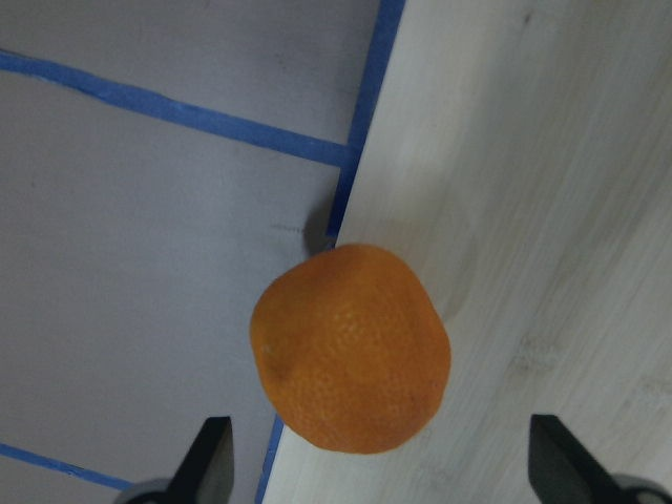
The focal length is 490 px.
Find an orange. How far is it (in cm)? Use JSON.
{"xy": [351, 345], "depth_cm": 15.4}
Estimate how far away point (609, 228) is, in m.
0.196
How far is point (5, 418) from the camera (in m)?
0.289
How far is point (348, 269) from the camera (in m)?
0.169
